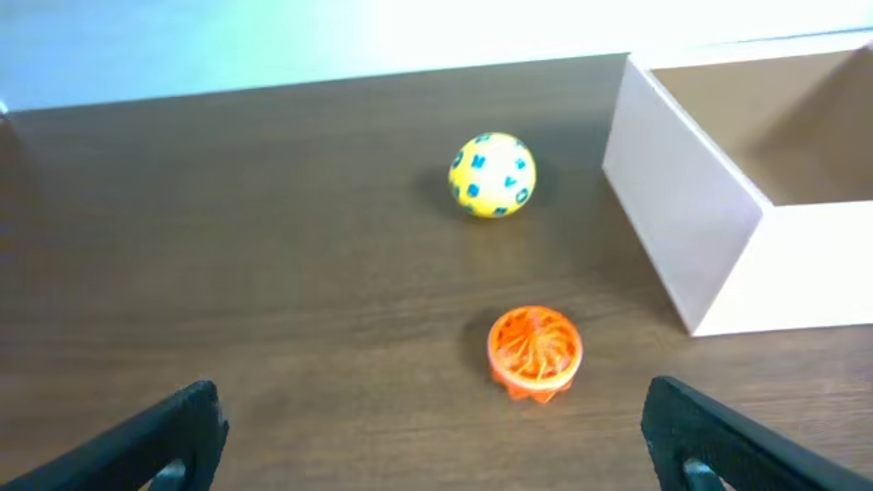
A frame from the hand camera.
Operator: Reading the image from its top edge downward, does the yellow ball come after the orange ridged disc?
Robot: no
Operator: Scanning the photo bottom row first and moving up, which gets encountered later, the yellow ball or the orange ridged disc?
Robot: the yellow ball
